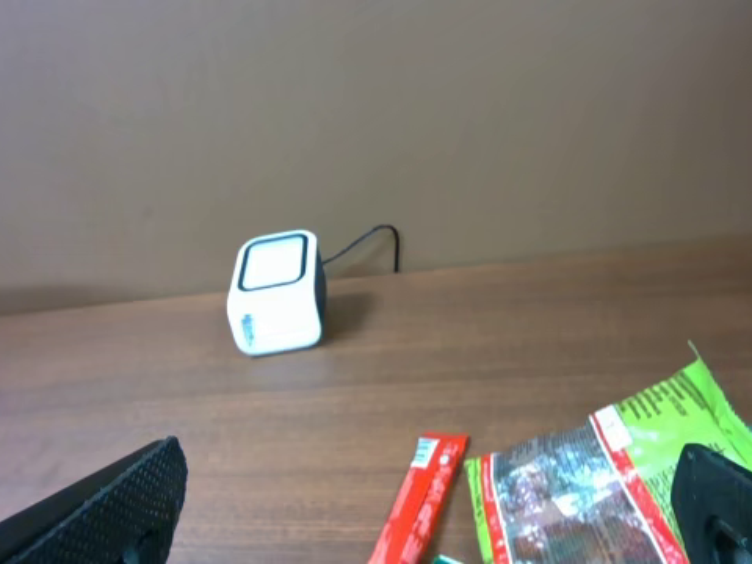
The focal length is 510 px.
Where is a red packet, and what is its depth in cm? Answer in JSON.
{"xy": [411, 522], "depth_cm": 30.1}
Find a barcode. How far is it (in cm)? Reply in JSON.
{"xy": [428, 444], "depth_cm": 35.8}
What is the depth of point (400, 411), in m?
0.403
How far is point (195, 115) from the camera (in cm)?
58.3
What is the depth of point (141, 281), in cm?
70.4
